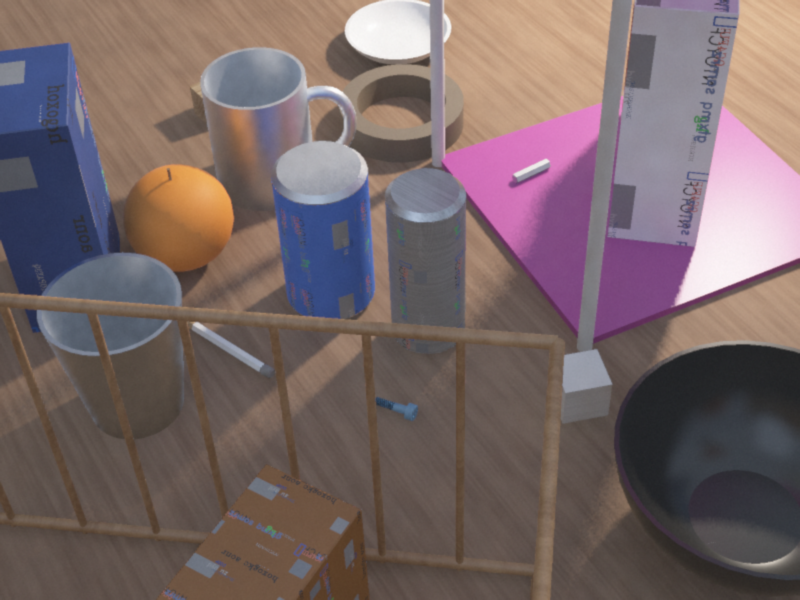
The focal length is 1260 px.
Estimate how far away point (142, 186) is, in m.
0.93
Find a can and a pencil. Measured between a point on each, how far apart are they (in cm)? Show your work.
Can: at (426, 253), depth ≈ 82.6 cm
Pencil: at (232, 349), depth ≈ 90.1 cm
Gap across the image ≈ 15.2 cm
Depth gap = 90.1 - 82.6 = 7.5 cm
Distance = √(gap across the image² + depth gap²) = √(15.2² + 7.5²) = 16.9 cm
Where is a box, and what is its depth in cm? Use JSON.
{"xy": [671, 117], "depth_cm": 88.0}
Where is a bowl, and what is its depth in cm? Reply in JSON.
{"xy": [393, 31], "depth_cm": 118.1}
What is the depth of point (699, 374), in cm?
81.5
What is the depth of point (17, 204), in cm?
84.2
